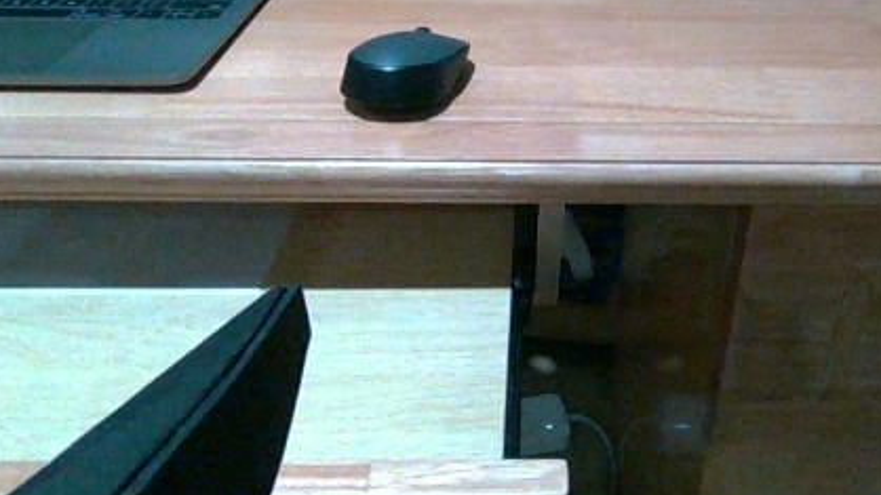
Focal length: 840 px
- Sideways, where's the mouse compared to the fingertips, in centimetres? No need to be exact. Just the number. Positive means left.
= 9
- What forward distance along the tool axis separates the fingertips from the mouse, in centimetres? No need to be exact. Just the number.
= 32
